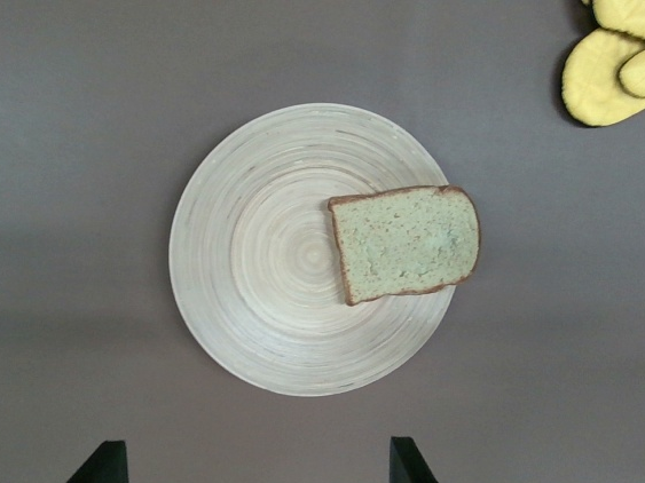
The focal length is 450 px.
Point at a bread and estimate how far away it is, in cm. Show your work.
Pixel: (406, 240)
Edges: (340, 252), (479, 229)
Span in the image = √((479 − 340)² + (252 − 229)²) = 141 px
Real span ≈ 14.0 cm
Distance = focal length × real span / span in the image = 450 × 14.0 / 141 = 44.7 cm
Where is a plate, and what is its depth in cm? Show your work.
Pixel: (256, 279)
Edges: (302, 105), (317, 395)
Span in the image = √((317 − 302)² + (395 − 105)²) = 290 px
Real span ≈ 29.8 cm
Distance = focal length × real span / span in the image = 450 × 29.8 / 290 = 46.2 cm
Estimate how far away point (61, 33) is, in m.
0.407
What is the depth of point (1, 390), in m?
0.467
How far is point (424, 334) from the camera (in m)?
0.486
